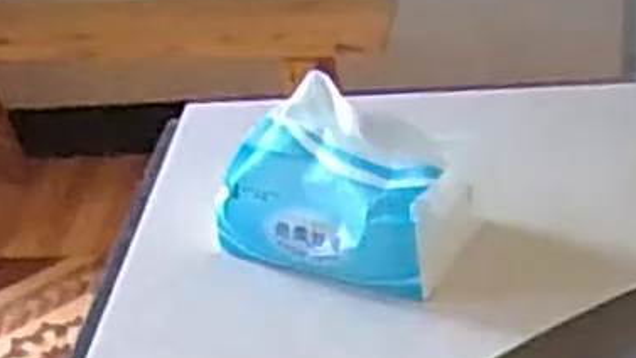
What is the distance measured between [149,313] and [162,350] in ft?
0.119

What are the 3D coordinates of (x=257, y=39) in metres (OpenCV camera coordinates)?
(-0.086, -0.198, 1.637)

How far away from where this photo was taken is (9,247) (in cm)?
186.5

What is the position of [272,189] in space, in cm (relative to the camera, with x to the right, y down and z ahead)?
(-2.7, 0.7, 67.5)

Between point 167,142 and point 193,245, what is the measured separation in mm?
144

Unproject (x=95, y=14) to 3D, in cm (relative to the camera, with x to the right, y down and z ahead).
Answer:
(-32.4, -23.9, 168.0)

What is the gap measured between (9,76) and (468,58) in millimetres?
786

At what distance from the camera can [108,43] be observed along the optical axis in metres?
1.690

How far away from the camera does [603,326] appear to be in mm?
487

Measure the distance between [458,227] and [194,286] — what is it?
156 mm

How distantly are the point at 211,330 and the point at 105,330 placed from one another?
2.51 inches

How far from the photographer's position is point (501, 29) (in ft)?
6.558

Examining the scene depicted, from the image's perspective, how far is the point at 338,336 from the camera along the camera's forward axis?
0.632 metres

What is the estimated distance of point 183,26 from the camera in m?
1.662

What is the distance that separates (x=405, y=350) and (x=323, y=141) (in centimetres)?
13.0

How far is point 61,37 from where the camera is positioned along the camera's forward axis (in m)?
1.699

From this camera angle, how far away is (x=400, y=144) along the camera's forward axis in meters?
0.652

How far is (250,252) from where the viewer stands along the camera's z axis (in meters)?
0.678
